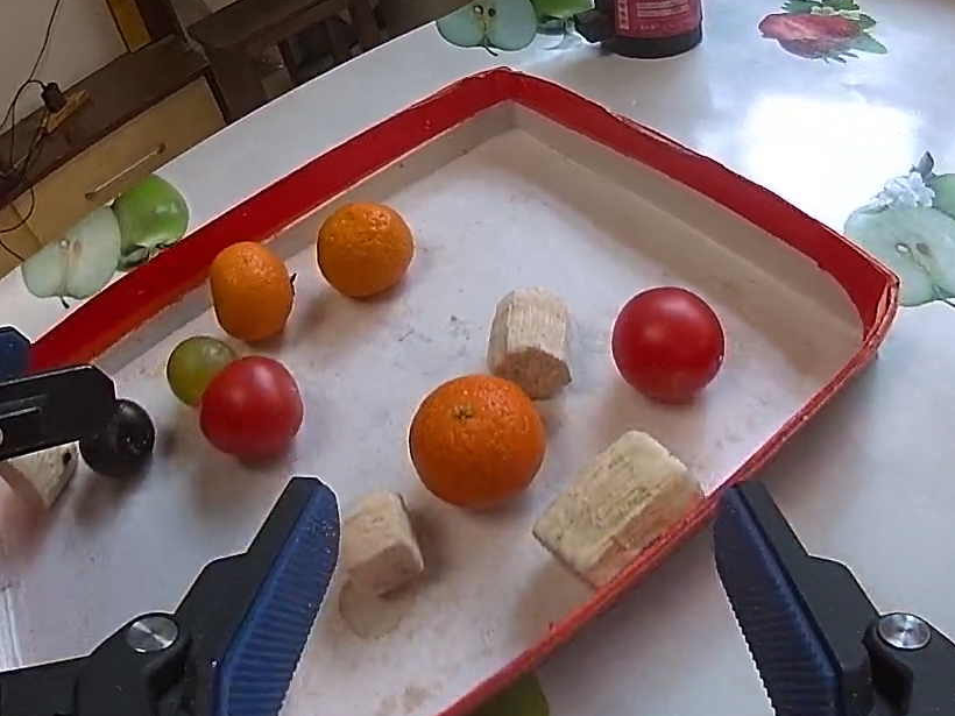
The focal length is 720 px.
Query: If a finger tracing straight across the picture must touch the banana chunk at (635, 488) before the small round orange at (474, 440), does it start from the right or left?
Result: Right
Query: Leave the rightmost of the two items and take the other. Which one gets taken, the small round orange at (474, 440) or the banana chunk at (635, 488)?
Result: The small round orange
Query: Would turning the camera to the left make the round red tomato at (667, 335) drift toward the edge of the frame?
Result: Yes
